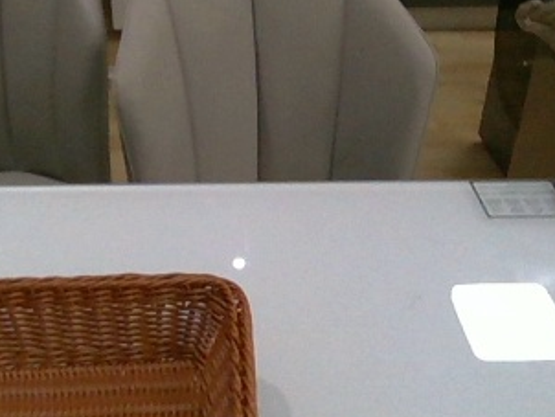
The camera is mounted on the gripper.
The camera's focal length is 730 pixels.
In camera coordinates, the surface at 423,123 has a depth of 107.2 cm.
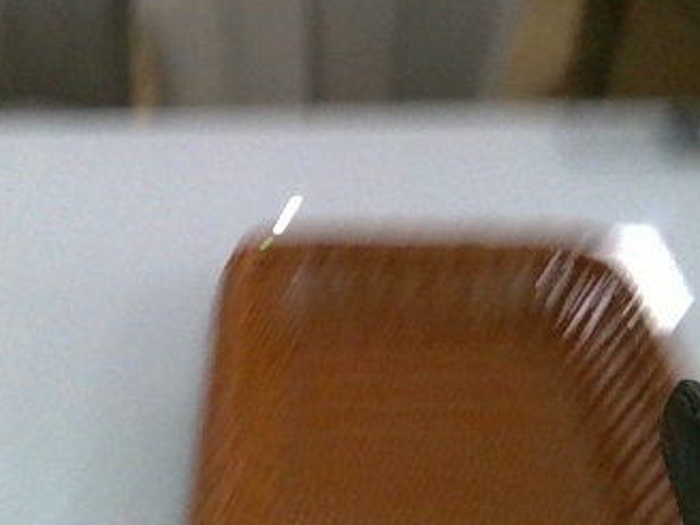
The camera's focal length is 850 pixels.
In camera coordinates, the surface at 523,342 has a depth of 55.7 cm.
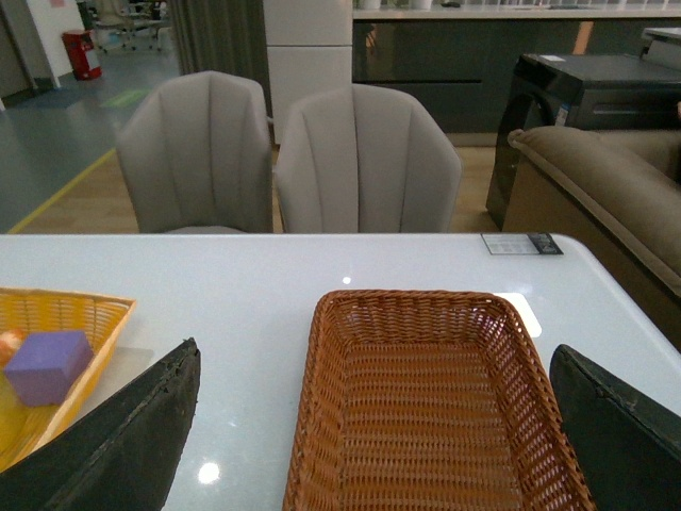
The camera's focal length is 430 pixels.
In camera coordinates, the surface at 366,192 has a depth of 112.1 cm.
